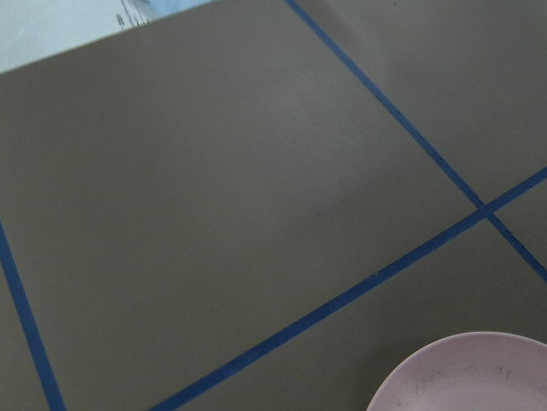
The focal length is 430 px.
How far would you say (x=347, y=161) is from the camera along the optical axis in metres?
0.476

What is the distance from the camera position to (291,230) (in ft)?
1.430

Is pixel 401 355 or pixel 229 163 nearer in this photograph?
pixel 401 355

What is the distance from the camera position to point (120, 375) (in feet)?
1.210

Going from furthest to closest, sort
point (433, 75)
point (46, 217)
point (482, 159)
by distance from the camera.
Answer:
point (433, 75), point (482, 159), point (46, 217)

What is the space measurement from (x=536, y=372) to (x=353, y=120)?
31.1 centimetres

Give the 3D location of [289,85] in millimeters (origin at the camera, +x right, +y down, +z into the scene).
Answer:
(20, -148, 528)

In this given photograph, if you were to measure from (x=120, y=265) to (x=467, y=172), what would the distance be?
1.242 feet

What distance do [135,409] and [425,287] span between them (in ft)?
0.922

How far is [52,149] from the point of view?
18.69 inches

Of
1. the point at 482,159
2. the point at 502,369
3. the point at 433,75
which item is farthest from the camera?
the point at 433,75

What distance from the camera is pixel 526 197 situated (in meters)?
0.457

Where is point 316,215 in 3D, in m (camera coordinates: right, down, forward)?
(0.044, 0.010, 0.445)

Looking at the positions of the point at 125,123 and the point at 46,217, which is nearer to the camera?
the point at 46,217

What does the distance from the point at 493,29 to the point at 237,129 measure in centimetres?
38.6

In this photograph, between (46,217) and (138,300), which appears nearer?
(138,300)

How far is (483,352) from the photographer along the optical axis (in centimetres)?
36.7

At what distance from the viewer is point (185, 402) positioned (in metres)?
0.359

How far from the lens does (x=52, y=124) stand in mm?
487

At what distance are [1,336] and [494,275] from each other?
463 mm

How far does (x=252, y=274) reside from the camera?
0.413 meters

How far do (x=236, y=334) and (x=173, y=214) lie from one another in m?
0.139

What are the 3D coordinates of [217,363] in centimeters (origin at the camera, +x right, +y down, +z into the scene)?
(-4.9, 13.8, 37.4)
